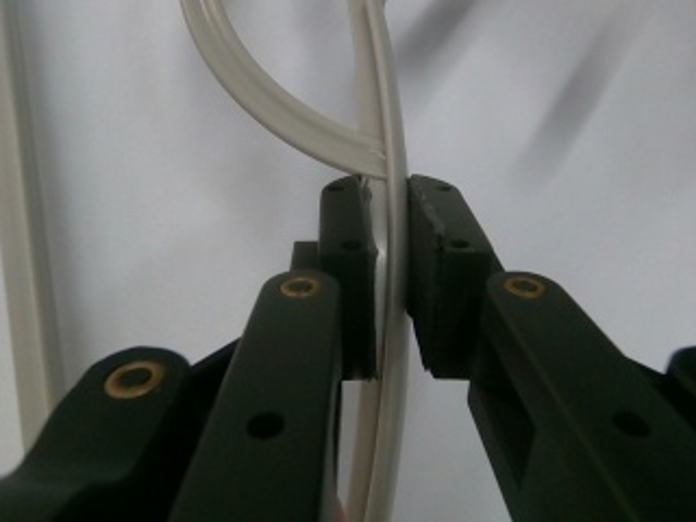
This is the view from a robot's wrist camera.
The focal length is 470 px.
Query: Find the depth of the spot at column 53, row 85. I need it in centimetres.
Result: It's 13.3cm away.
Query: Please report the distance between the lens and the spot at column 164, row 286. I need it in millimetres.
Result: I'd estimate 127mm.
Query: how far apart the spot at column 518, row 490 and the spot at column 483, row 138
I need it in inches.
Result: About 4.5in.
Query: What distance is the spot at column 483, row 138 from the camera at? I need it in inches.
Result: Somewhere near 6.0in.
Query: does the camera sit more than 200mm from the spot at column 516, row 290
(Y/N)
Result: N
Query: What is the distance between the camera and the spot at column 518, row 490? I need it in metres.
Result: I'd estimate 0.068m.
